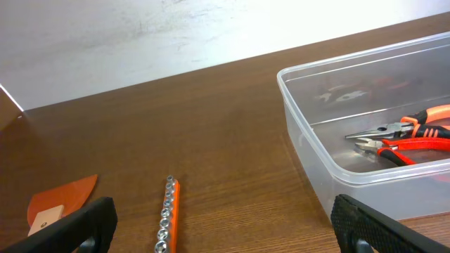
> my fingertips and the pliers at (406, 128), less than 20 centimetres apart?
No
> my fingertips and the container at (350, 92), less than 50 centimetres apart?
Yes
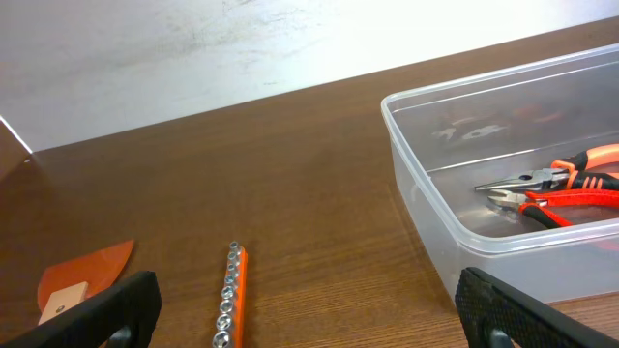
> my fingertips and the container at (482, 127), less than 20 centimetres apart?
No
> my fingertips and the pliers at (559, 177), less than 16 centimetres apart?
No
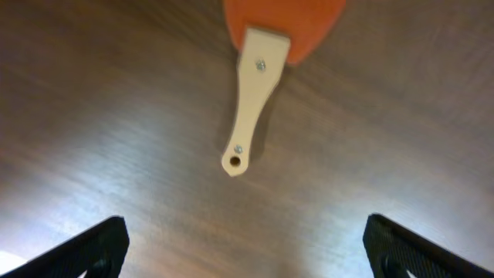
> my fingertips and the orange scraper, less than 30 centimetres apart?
Yes
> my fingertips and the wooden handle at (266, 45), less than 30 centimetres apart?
Yes
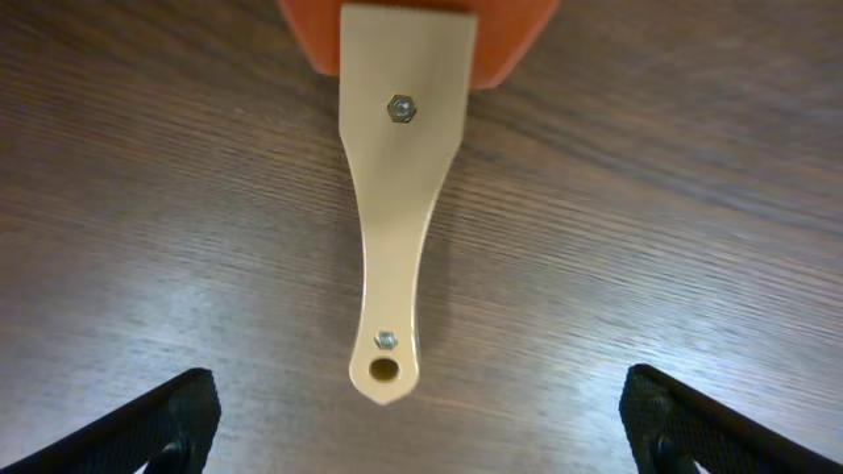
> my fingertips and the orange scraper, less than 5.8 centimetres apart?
No
